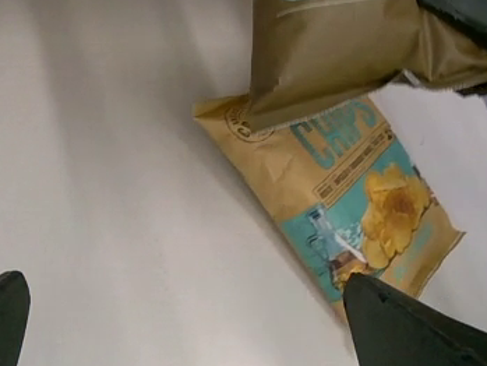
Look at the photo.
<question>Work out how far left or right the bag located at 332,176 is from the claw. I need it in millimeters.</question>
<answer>right by 120</answer>
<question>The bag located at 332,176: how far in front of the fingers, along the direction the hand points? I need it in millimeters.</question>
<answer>257</answer>
